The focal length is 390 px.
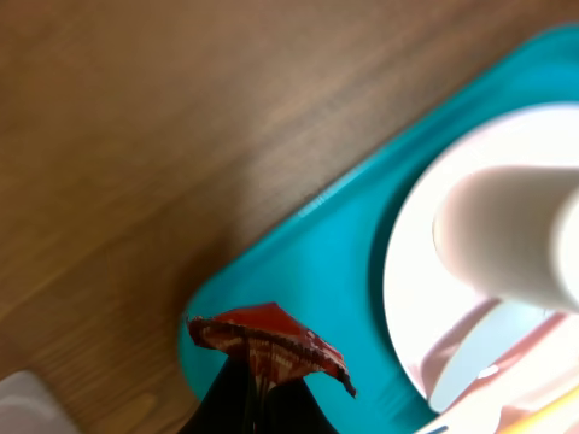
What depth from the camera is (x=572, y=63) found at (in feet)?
0.741

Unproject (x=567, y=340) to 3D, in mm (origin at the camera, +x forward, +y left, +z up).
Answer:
(226, -153, -68)

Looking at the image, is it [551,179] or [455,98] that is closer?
[551,179]

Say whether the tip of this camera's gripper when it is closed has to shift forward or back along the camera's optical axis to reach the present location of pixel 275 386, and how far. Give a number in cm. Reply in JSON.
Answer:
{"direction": "back", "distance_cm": 2.6}

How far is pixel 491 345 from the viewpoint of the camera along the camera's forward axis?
220 mm

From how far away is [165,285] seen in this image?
0.225 m

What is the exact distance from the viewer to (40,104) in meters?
0.212

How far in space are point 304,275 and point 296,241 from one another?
2.0 cm

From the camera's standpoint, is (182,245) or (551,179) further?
(182,245)

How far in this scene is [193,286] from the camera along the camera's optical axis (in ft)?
0.741

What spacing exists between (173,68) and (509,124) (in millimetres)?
186

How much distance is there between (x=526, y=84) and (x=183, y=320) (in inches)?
9.24

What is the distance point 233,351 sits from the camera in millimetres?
77

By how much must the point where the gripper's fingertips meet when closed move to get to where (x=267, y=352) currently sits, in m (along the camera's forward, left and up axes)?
(-0.021, -0.004, 0.008)

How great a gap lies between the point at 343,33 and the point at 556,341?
0.208 metres

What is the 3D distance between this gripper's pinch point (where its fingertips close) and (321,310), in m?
0.139

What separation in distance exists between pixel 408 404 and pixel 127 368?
0.169 meters

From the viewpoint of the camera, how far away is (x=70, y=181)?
216 mm

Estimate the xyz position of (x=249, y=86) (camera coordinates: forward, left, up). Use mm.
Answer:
(220, 23, 74)

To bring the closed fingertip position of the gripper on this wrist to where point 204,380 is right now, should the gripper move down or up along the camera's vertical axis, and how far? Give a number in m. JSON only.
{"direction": "down", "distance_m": 0.060}

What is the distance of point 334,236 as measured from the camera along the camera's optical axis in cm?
22.7

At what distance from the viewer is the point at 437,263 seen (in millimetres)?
224

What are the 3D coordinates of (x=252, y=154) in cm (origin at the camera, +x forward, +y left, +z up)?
(22.3, 2.1, 3.5)

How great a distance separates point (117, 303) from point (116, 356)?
0.106 feet

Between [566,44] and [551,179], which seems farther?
[566,44]
